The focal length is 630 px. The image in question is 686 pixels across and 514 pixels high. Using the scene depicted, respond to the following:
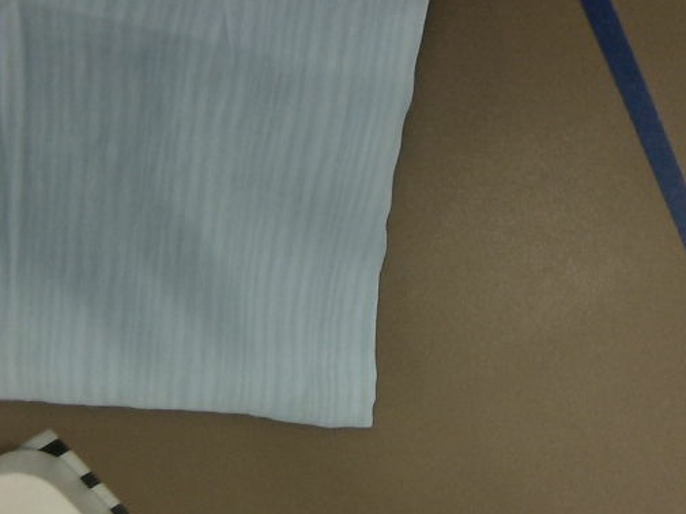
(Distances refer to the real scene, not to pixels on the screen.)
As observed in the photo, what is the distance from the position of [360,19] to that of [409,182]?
0.200 feet

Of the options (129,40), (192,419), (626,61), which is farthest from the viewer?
(192,419)

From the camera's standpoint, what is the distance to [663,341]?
0.889ft

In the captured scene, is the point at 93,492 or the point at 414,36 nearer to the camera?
the point at 414,36

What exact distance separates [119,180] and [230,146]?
4.2cm

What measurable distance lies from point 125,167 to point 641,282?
20.6 cm

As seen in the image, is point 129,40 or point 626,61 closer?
point 129,40

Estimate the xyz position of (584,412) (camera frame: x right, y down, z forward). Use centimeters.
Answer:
(10.3, 6.7, 27.7)

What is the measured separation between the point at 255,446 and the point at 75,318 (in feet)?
0.293

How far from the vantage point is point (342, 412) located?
25.4 cm

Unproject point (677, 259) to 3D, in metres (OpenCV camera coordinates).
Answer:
(0.134, 0.001, 0.259)

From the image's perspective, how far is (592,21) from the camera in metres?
0.224

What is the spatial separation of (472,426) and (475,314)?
5.1 centimetres

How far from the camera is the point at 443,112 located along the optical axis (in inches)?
8.95

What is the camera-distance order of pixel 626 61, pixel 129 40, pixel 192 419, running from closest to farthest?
pixel 129 40, pixel 626 61, pixel 192 419

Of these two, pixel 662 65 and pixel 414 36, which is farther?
pixel 662 65

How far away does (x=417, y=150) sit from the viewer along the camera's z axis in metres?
0.231

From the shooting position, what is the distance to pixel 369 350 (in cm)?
24.8

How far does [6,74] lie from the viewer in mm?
203

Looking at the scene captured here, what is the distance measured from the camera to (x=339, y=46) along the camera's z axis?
211 mm

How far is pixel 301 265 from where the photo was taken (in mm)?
234

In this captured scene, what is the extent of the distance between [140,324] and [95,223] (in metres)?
0.041

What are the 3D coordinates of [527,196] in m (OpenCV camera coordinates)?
(0.070, -0.023, 0.242)
